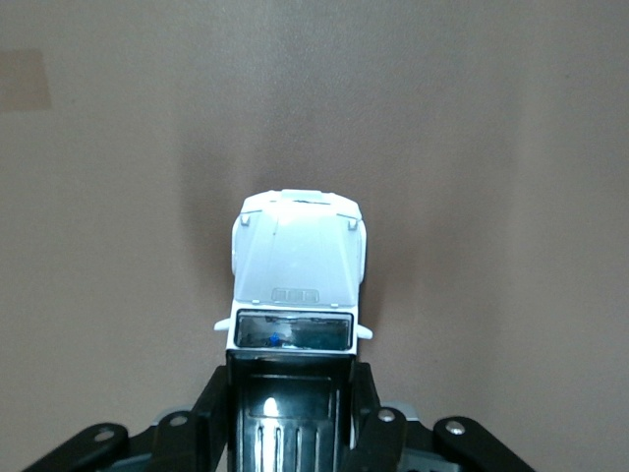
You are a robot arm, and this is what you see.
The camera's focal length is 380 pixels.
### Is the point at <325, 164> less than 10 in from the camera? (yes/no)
Yes

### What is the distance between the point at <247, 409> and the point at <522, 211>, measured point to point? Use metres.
0.136 m

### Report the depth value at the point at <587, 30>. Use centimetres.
15.1 cm

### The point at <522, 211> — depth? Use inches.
6.4 in

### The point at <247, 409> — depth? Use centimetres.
12.7 cm

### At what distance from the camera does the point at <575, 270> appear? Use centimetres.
16.7 cm

